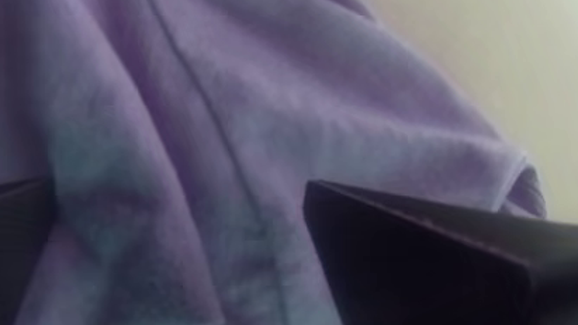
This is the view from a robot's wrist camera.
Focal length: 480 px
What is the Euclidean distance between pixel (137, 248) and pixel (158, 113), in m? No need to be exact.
The direct distance between pixel (137, 248) and pixel (158, 113) works out to 0.04 m.
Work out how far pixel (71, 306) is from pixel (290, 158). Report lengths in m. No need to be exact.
Pixel (290, 158) lies at a distance from pixel (71, 306) of about 0.07 m.
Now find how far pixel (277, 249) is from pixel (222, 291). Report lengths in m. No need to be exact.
The straight-line distance between pixel (222, 291) and pixel (277, 249) is 0.02 m.
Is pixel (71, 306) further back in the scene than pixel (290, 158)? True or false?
false
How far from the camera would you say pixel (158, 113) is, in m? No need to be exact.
From where the picture was taken, pixel (158, 113) is about 0.13 m away.
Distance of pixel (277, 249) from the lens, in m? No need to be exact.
From the lens, pixel (277, 249) is about 0.13 m away.
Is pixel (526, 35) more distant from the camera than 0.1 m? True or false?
true
